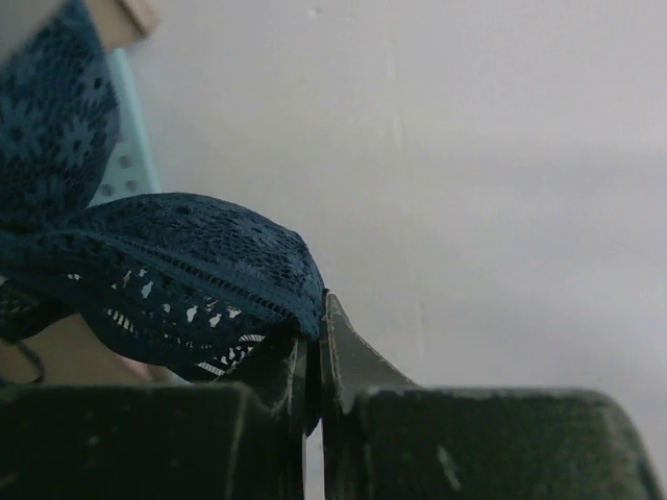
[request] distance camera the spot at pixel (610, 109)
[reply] 10.3 in
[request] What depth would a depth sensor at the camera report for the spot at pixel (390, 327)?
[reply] 11.9 in
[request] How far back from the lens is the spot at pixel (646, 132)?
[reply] 10.4 in
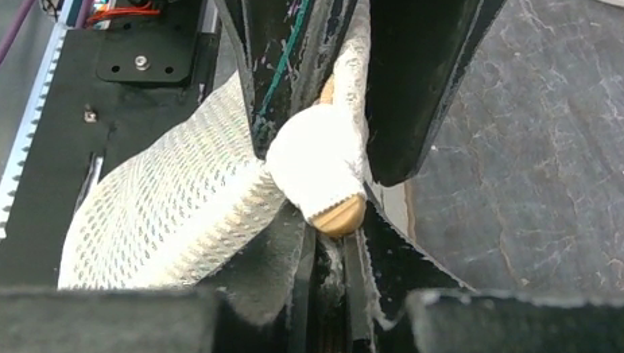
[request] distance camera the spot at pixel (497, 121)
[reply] 16.1 in
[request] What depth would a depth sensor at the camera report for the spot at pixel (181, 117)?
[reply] 16.5 in
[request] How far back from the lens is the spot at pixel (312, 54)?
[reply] 4.8 in
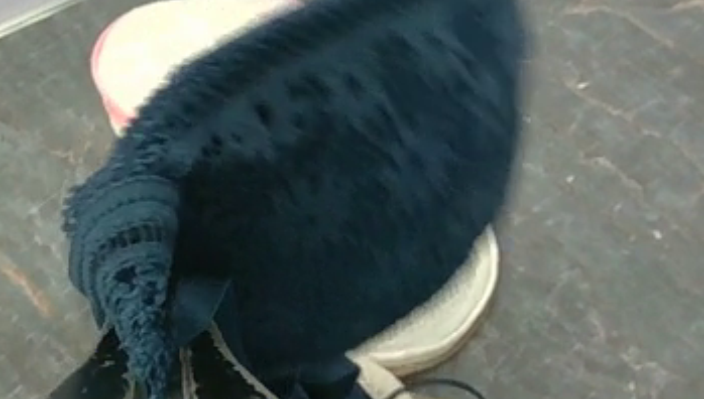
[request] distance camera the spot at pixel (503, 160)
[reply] 5.8 in
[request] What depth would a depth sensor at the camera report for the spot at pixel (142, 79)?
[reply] 23.8 in
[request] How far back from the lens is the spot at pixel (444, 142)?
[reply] 5.5 in
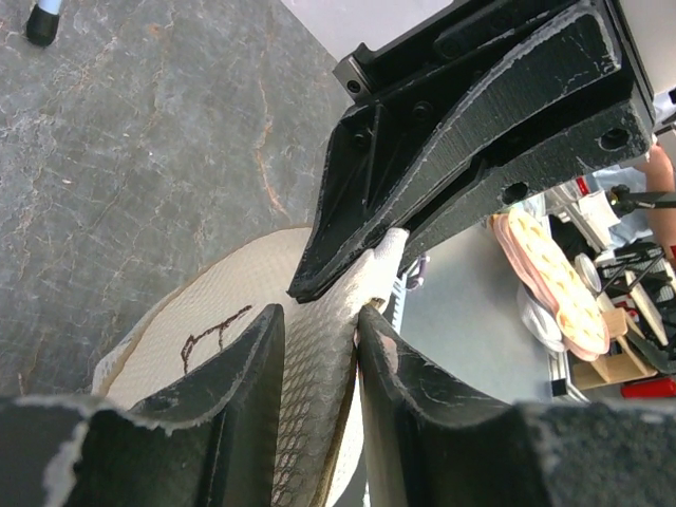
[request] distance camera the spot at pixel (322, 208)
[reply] 6.7 in
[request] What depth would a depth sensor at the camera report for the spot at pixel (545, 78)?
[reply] 5.3 in
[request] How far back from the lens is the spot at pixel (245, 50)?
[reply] 21.6 in
